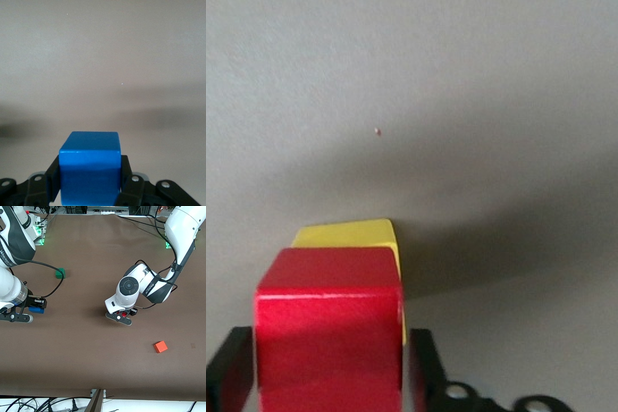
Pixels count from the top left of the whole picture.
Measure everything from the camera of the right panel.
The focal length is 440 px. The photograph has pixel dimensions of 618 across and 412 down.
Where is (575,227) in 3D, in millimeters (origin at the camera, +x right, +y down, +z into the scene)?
(90, 12, 259)

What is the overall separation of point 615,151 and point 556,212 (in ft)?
0.150

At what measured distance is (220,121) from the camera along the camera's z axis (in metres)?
0.221

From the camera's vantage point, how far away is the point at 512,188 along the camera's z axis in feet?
0.819

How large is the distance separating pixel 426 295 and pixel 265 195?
0.107 metres

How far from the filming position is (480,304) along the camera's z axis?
0.857 feet

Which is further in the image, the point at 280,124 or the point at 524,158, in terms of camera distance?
the point at 524,158

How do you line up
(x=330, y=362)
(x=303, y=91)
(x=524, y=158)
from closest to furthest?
1. (x=330, y=362)
2. (x=303, y=91)
3. (x=524, y=158)

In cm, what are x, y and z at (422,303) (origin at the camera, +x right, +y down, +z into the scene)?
(0.5, 5.5, 25.6)

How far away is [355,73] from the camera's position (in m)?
0.226

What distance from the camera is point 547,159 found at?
249 millimetres

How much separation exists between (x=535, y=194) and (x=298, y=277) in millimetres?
151

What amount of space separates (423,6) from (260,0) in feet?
0.277

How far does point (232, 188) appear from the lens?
22.9 centimetres

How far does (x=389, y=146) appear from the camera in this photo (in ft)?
0.775

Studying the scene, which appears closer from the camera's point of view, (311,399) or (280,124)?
(311,399)

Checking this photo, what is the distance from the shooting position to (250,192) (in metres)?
0.231

